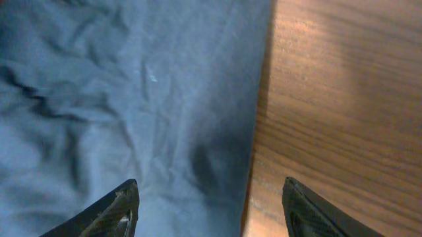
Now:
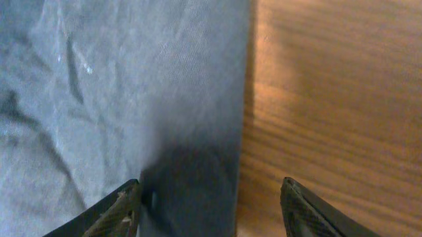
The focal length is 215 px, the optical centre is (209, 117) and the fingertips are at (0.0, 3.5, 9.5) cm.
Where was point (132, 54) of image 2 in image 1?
[182, 70]
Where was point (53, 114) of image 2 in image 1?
[129, 109]
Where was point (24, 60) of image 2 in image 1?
[113, 73]
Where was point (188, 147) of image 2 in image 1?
[215, 134]
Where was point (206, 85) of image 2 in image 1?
[231, 92]
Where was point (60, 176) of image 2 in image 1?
[128, 150]
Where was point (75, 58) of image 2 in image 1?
[146, 72]
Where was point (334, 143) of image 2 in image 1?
[329, 139]
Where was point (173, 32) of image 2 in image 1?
[211, 55]
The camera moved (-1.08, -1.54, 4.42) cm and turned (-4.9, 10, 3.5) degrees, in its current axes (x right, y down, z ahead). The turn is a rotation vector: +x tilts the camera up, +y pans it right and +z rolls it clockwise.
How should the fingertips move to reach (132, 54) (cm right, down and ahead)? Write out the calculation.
In image 1: (182, 70)
Lens distortion: small
Without the rotation = (182, 70) rotated by (4.9, -10, -3.5) degrees = (138, 51)
Shift in x = 138 - 132 = 6 px, too small to triangulate
Estimated depth ≈ 11.9 cm
Right of the camera = (x - centre x) · depth / focal length = (132 - 209) · 11.9 / 215 = -4.3 cm
Down from the camera = (y - centre y) · depth / focal length = (54 - 117) · 11.9 / 215 = -3.5 cm
From the fingertips = (right, down, depth) - fingertips = (-4.3, -3.5, 11.9) - (0.0, 3.5, 9.5) = (-4.3, -7.0, 2.4) cm
Between the fingers? no
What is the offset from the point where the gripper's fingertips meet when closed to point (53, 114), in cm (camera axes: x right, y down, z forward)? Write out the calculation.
In image 1: (129, 109)
Lens distortion: small
Without the rotation = (129, 109) rotated by (4.9, -10, -3.5) degrees = (81, 96)
Shift in x = 81 - 53 = 28 px
Pixels from centre = 81 - 209 = -128 px
Depth = (focal length · move right - pixels from centre · move ahead) / shift = (215 · (-1.08) - (-128) · 4.42) / 28 = (-232.2 - (-565.76)) / 28 = 333.56 / 28 = 11.9 cm
Right of the camera ≈ -8.8 cm
Down from the camera ≈ -0.1 cm
From the fingertips = (right, down, depth) - fingertips = (-8.8, -0.1, 11.9) - (0.0, 3.5, 9.5) = (-8.8, -3.6, 2.4) cm
Between the fingers? no
